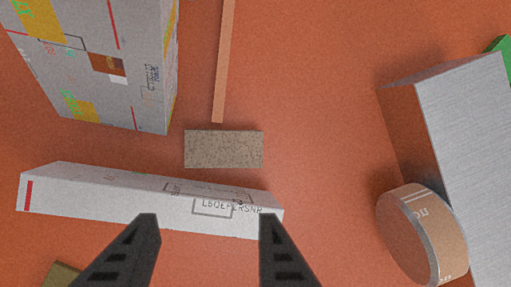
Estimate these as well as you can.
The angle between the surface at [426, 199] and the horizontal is 61°.
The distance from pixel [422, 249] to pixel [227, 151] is 17.2 cm.
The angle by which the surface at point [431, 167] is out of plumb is 0°.
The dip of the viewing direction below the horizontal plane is 80°.
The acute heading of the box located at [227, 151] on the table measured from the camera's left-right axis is 1°.
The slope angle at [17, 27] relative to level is 60°.
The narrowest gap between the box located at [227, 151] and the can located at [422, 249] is 11.1 cm.
